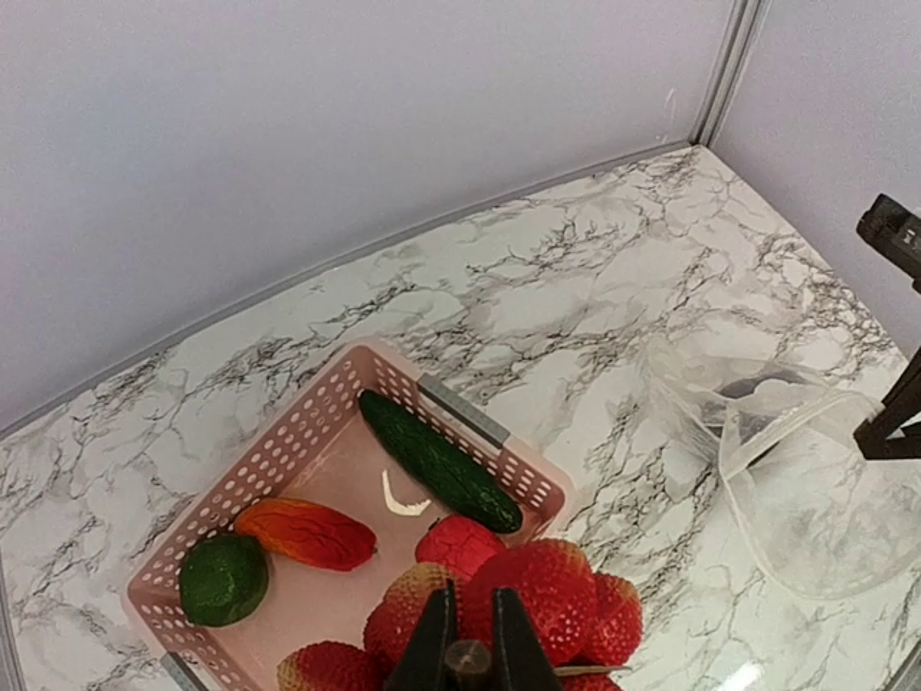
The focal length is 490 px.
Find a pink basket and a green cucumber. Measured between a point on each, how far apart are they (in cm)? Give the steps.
Pink basket: at (318, 454), depth: about 41.1 cm
Green cucumber: at (455, 478), depth: about 36.5 cm
Gap in the image plane: about 12.3 cm
Depth gap = 41.1 - 36.5 = 4.6 cm
Distance = sqrt(gap in the image plane^2 + depth gap^2) = sqrt(12.3^2 + 4.6^2) = 13.1 cm
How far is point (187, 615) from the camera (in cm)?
29.3
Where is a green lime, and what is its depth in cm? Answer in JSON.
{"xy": [225, 569], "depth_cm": 30.6}
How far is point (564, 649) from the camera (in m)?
0.101
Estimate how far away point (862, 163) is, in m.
0.464
